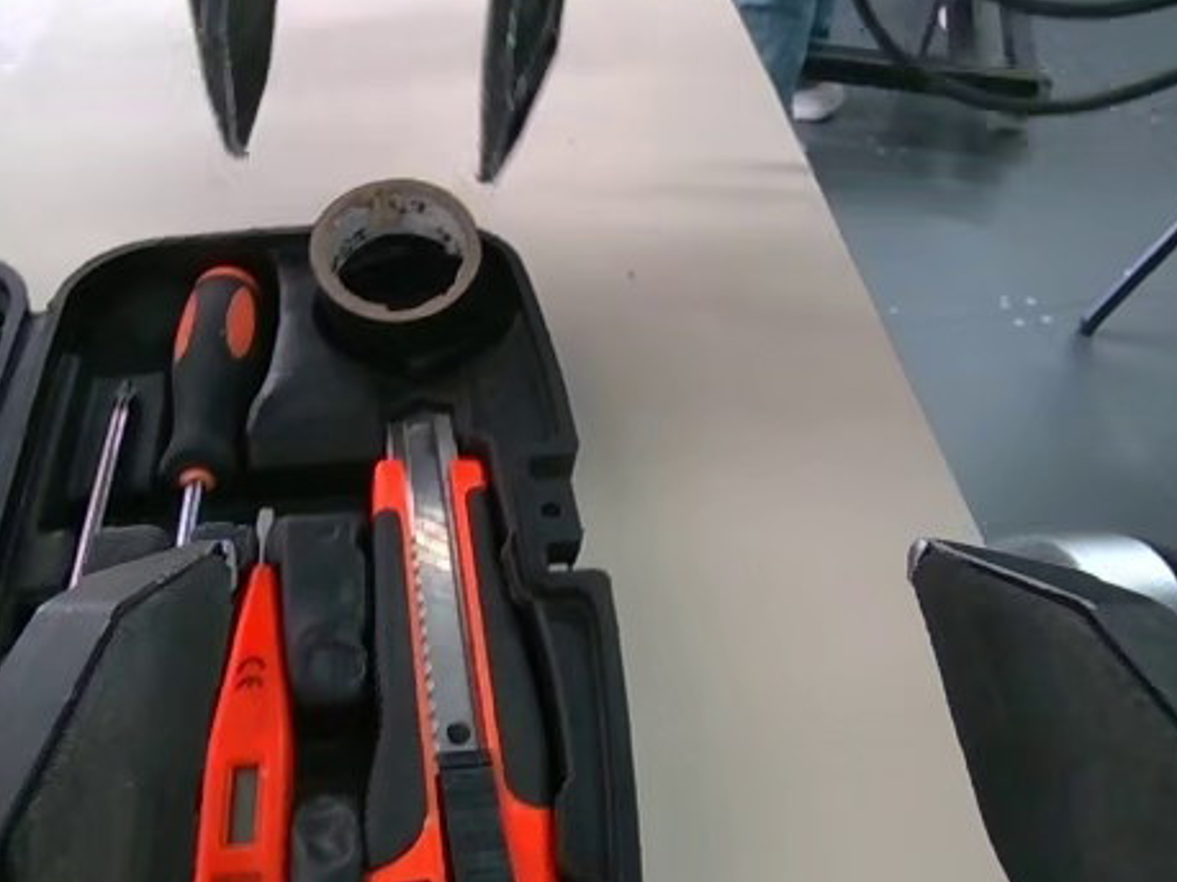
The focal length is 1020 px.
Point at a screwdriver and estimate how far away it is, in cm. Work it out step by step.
Pixel: (222, 343)
Edge pixels: (174, 400), (248, 411)
Span in pixels = sqrt((248 - 174)^2 + (411 - 400)^2) = 75 px
Real span ≈ 2.0 cm
Depth = focal length * real span / span in pixels = 1020 * 2.0 / 75 = 27.2 cm
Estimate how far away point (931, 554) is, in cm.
9.9
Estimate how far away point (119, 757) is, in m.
0.073
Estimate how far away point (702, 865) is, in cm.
21.4
